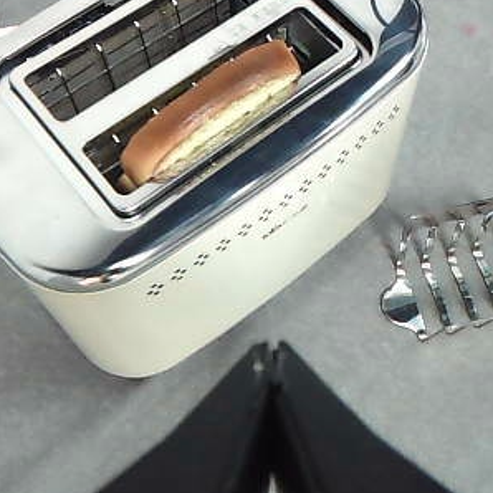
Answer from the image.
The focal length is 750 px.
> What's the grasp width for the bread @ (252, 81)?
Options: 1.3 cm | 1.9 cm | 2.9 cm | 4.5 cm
2.9 cm
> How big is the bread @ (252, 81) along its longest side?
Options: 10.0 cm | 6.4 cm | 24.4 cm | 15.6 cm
10.0 cm
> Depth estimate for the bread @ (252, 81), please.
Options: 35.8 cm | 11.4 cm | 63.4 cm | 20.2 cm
35.8 cm
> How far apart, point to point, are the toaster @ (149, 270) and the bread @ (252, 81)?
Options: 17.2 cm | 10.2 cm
10.2 cm
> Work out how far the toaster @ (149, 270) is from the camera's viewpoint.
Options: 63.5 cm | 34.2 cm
34.2 cm
